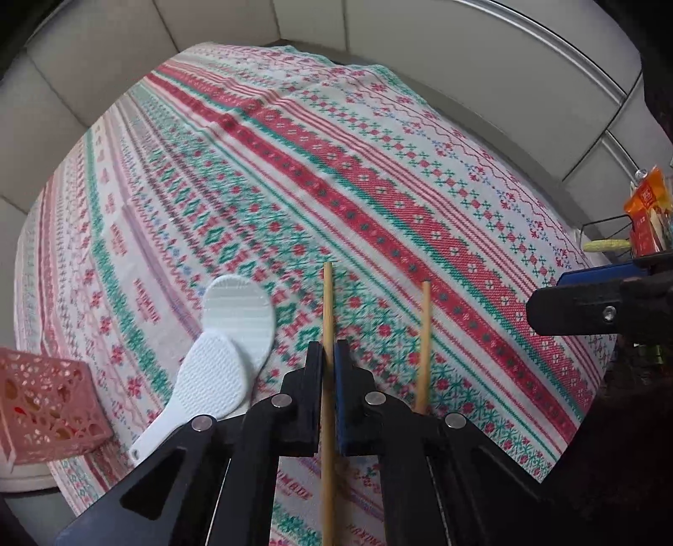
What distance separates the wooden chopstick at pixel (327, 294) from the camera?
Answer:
about 14.0 cm
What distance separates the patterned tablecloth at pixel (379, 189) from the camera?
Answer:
about 15.9 cm
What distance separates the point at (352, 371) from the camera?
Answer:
about 9.8 cm
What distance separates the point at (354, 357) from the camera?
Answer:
about 13.3 cm
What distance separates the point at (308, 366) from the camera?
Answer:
about 10.2 cm
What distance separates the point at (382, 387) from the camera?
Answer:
about 12.7 cm
